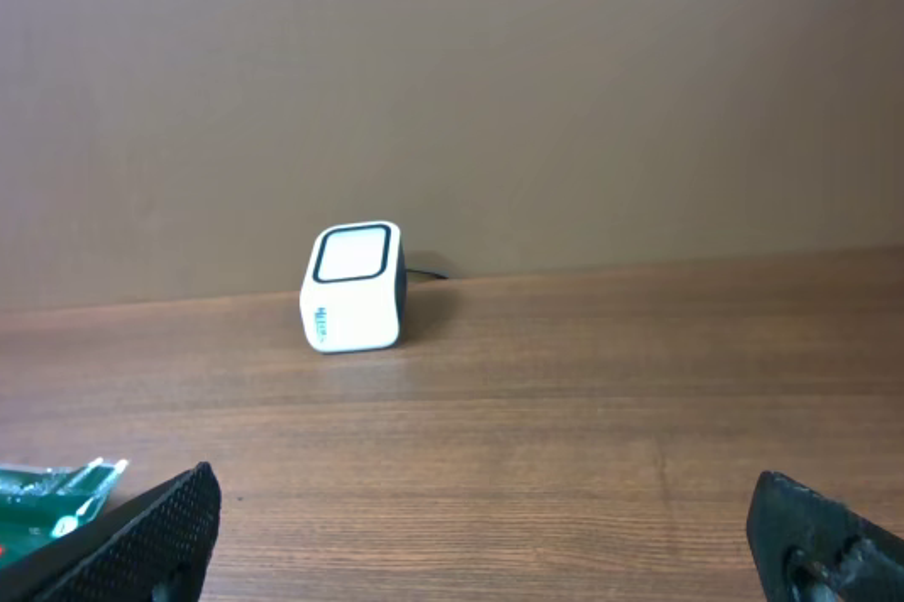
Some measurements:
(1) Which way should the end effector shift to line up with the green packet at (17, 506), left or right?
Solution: Left
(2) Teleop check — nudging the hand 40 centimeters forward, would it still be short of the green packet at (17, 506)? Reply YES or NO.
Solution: NO
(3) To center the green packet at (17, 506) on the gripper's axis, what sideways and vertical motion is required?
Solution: Left: 30.3 centimeters / down: 19.9 centimeters
